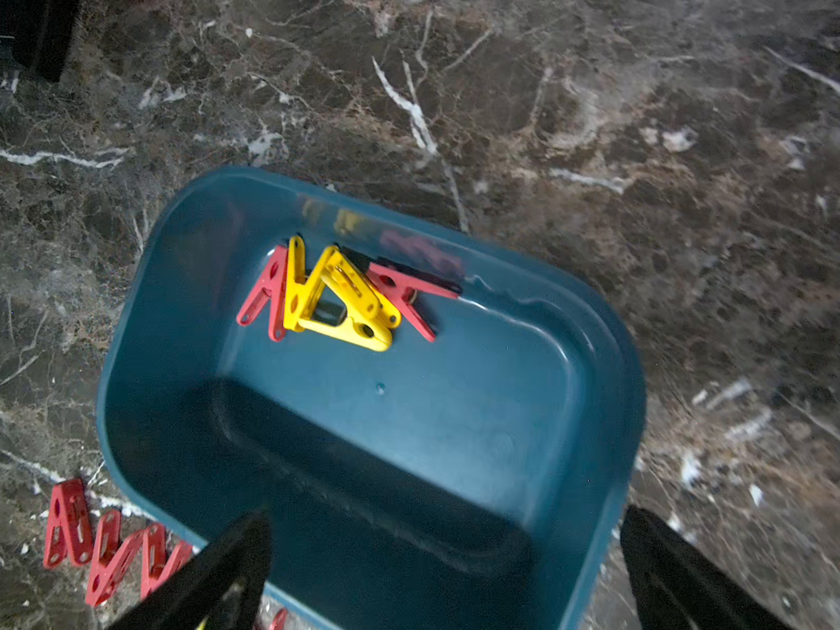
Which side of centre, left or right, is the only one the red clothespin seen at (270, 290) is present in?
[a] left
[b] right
a
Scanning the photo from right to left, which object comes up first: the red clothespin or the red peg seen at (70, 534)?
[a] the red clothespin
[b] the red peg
a
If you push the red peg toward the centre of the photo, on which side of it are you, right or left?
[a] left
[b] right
a
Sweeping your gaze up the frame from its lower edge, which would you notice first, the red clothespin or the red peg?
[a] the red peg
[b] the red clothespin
a
